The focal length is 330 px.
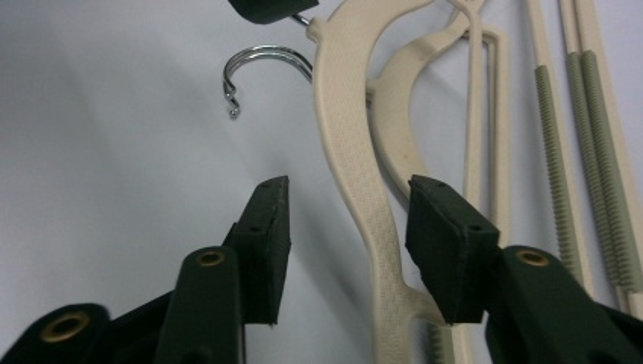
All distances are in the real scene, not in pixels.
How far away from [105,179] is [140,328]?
11.0 cm

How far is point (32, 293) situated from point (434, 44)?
0.233 m

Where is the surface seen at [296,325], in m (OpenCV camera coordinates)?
(-0.009, 0.053, 0.122)

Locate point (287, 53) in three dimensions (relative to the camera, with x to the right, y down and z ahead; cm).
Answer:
(-2.0, -7.6, 19.5)

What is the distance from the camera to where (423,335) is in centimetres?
11.0

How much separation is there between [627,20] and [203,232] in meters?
0.316

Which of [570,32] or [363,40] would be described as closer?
[363,40]

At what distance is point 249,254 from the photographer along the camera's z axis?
0.234 feet

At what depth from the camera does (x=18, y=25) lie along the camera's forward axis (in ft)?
0.634

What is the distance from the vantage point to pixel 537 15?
0.231 meters

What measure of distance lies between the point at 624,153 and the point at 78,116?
282 millimetres

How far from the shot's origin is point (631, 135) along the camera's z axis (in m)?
0.180

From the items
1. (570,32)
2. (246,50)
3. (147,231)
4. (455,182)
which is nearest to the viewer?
(147,231)

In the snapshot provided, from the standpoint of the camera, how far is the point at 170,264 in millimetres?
129

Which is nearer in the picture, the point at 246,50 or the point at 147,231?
the point at 147,231

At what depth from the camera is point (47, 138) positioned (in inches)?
6.11

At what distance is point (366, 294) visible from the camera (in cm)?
12.9

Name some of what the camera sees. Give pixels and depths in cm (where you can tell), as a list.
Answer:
- hook (261,53): 19.4 cm
- hanger (349,137)
